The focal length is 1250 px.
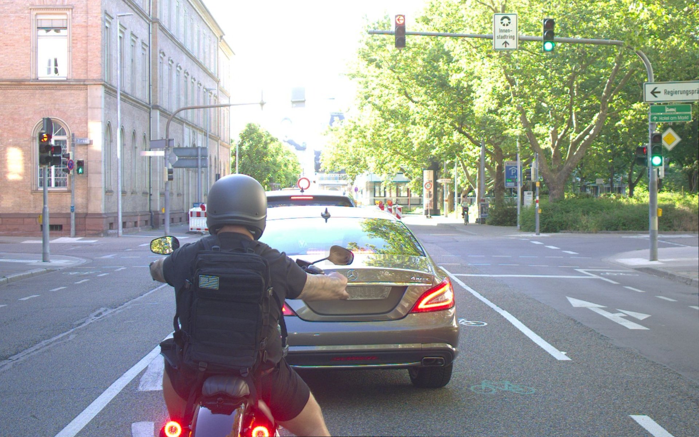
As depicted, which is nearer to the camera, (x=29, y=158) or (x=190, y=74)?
(x=29, y=158)

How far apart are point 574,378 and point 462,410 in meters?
1.95

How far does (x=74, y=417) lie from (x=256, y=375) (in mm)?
4299

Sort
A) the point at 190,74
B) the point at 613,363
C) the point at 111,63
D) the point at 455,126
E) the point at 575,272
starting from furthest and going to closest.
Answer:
the point at 455,126 → the point at 190,74 → the point at 111,63 → the point at 575,272 → the point at 613,363

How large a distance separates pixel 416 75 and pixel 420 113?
229 centimetres

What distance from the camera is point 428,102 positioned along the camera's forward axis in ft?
252

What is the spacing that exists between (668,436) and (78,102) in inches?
1675

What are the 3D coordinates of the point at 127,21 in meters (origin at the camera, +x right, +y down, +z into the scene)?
(-9.11, -7.93, 51.70)

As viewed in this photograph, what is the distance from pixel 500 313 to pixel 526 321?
1053 millimetres

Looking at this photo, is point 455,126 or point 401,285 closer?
point 401,285

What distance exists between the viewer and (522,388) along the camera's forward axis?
10.1 m

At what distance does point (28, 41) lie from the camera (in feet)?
159

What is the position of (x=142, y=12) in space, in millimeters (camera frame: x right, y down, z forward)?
(-7938, -7781, 48446)

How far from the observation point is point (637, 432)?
326 inches

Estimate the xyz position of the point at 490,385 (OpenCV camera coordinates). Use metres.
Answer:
(1.17, 1.39, 10.17)

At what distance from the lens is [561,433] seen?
26.7ft

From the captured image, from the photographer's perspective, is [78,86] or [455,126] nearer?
[78,86]

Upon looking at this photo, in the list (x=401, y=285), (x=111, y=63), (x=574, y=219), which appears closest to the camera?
(x=401, y=285)

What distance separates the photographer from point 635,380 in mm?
10537

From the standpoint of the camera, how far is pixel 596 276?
81.8 feet

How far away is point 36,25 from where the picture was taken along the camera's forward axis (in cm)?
4830

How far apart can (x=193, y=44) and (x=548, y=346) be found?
58728 mm

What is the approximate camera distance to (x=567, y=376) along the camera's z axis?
35.5 feet
